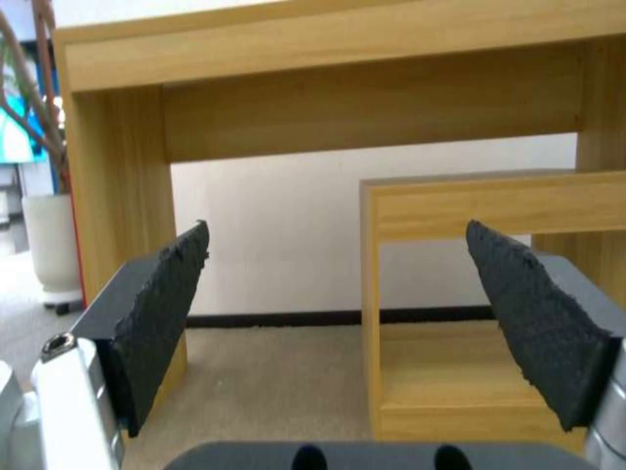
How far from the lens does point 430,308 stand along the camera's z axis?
1.28 metres

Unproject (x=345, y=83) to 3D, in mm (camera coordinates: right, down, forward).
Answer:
(100, -343, 921)

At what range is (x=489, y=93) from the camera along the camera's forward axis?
893mm

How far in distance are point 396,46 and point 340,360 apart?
0.78 metres

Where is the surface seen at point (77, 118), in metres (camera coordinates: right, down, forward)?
(-0.513, -0.197, 0.677)

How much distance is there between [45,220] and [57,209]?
0.234 ft

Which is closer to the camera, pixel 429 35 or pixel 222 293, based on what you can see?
pixel 429 35

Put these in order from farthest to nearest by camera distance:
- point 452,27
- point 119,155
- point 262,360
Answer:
1. point 262,360
2. point 119,155
3. point 452,27

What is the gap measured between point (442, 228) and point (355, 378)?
50.4 cm

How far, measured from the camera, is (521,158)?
1.21m

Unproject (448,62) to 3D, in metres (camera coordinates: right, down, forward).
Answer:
(0.393, -0.376, 0.881)

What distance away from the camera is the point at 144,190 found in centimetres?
90.8

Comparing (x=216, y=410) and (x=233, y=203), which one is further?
(x=233, y=203)

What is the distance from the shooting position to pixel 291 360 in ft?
3.66

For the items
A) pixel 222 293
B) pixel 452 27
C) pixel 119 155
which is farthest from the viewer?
pixel 222 293

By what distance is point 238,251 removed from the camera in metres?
1.35

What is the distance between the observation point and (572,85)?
0.87 m

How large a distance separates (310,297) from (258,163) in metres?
0.48

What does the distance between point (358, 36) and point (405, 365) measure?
0.64 meters

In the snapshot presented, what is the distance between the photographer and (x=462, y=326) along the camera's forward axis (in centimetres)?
103.7

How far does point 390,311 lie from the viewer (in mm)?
1287

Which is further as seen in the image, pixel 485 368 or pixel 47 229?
pixel 47 229
